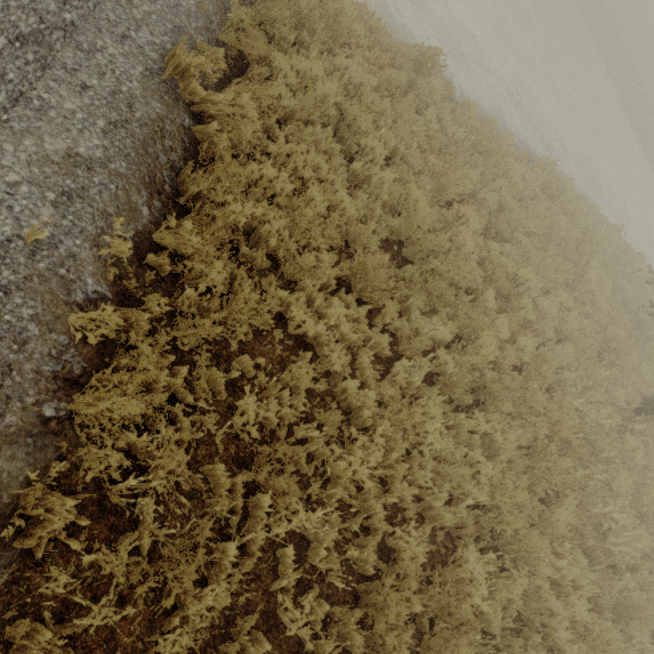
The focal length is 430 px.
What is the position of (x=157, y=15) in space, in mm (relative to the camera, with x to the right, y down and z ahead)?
(-1983, -3656, 5048)

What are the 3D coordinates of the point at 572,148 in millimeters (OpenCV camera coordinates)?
(10277, -7468, 17696)

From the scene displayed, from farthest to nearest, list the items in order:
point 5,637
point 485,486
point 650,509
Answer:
point 650,509 → point 485,486 → point 5,637

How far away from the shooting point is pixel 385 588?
401cm

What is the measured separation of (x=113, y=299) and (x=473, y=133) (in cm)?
931

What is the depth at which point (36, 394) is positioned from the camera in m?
3.07

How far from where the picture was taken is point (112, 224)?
384cm

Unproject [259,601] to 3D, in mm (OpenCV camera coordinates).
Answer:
(-601, 2436, 3787)

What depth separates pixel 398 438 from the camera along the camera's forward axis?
5.12m

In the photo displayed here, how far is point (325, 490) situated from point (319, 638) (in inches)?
51.1

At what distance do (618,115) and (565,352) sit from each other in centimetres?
3177

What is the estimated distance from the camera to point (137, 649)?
3.18 metres

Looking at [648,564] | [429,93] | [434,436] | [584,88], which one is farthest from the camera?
[584,88]

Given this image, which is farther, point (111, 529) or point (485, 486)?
point (485, 486)

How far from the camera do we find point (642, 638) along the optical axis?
6.34 m

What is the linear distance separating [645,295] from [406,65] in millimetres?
10760

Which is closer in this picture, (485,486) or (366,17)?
(485,486)

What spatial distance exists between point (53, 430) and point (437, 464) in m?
4.11

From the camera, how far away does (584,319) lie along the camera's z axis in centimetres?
1039

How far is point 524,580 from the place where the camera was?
5267mm

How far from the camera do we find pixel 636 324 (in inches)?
475

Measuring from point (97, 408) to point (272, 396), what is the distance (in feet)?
5.92

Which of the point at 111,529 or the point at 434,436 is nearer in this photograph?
the point at 111,529
